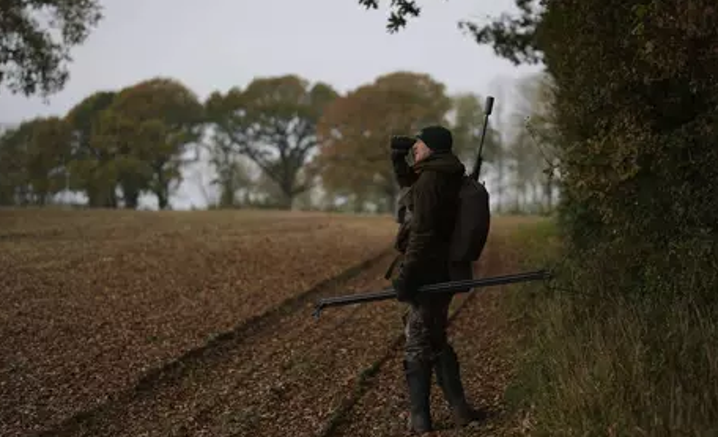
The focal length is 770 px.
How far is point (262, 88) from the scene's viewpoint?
2552 inches

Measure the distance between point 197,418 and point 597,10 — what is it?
216 inches

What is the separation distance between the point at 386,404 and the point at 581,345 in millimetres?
2047

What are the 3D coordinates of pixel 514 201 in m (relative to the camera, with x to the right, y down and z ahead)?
(13.01, -1.39, 64.46)

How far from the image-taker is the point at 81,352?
922 centimetres

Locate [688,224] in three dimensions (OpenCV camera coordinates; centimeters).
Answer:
(298, 5, 691)

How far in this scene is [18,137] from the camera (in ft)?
214

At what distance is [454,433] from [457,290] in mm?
1204

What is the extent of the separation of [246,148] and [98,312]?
178 feet

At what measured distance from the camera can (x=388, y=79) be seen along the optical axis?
53703mm

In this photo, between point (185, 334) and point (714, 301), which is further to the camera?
point (185, 334)

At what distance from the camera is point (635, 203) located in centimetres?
758

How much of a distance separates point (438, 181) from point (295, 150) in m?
59.1

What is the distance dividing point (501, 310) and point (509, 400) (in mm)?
5115

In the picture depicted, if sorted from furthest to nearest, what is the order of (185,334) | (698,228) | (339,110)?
(339,110) → (185,334) → (698,228)

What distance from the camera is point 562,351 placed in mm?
6204

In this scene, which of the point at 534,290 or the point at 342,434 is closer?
the point at 342,434

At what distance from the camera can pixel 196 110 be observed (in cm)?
6338

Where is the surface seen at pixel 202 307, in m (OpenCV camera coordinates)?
(-2.46, 1.40, 12.22)

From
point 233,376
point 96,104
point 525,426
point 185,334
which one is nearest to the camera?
point 525,426

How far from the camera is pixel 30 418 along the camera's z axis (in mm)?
7005

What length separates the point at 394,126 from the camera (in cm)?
5023

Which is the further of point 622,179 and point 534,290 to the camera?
point 534,290
